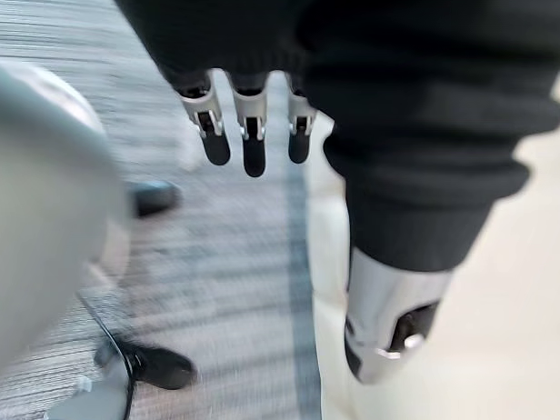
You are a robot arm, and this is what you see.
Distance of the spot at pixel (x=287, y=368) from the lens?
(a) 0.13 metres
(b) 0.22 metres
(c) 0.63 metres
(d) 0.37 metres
c
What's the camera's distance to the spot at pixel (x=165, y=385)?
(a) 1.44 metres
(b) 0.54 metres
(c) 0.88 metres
b
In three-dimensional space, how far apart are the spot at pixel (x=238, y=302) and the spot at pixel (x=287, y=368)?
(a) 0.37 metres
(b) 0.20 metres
b
